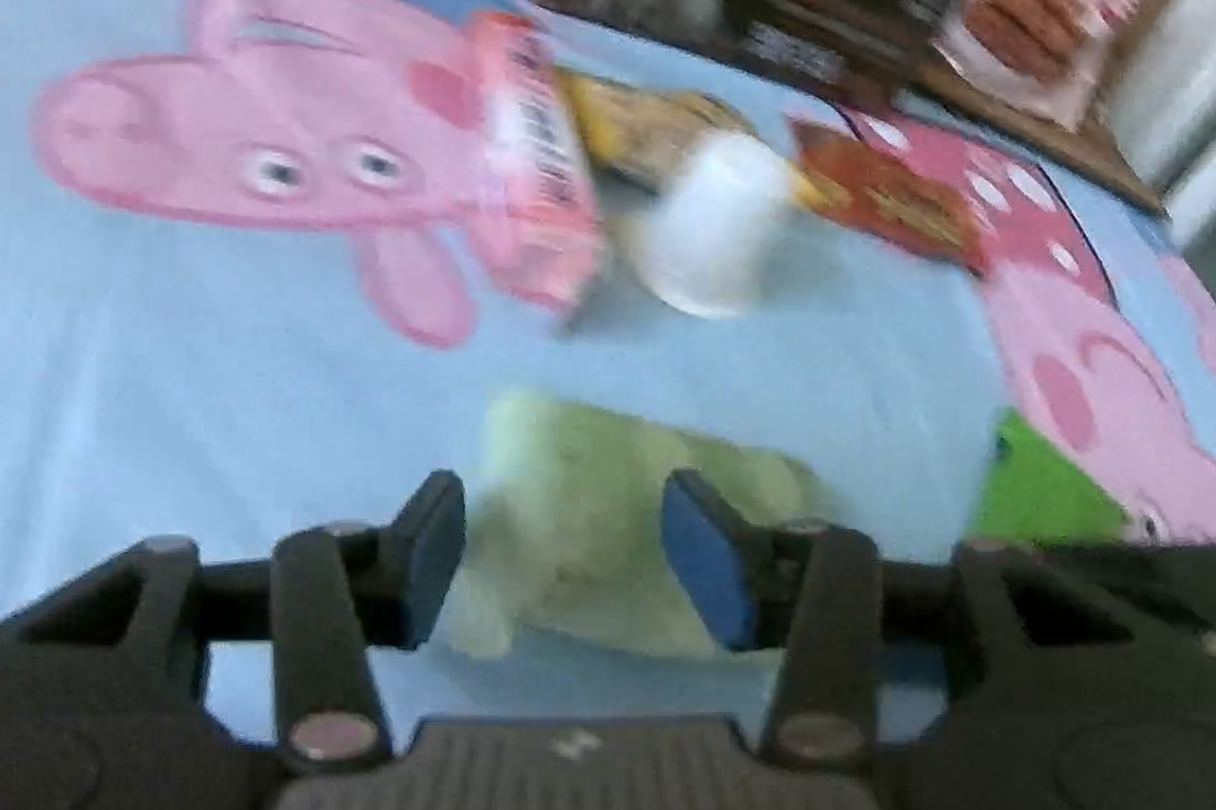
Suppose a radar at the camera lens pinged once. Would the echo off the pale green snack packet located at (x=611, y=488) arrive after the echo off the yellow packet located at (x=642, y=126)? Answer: No
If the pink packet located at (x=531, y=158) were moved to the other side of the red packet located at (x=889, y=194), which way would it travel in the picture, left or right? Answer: Right
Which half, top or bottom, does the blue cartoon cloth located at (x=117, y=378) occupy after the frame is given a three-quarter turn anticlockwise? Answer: Top
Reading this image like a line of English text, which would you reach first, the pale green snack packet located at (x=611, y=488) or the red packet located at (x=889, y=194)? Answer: The pale green snack packet
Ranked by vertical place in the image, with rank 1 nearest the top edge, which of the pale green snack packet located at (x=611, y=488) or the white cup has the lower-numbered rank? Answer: The white cup
